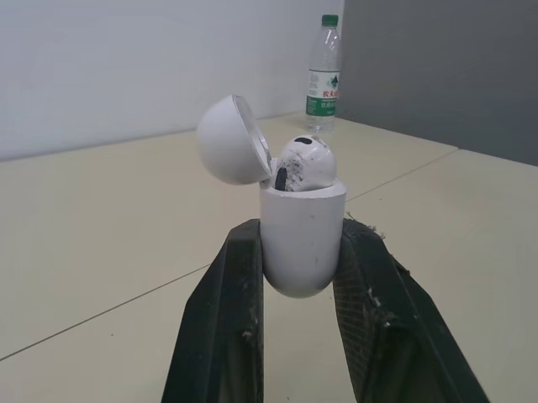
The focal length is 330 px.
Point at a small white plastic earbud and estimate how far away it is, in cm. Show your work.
Location: (307, 161)
Endpoints: (276, 163), (335, 163)
Size in pixels = 335 - 276 = 59 px
True size ≈ 1.4 cm
Depth = focal length · true size / size in pixels = 330 · 1.4 / 59 = 7.8 cm
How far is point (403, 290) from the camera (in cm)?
6.5
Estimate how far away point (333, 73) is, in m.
0.664
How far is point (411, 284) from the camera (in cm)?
6.6
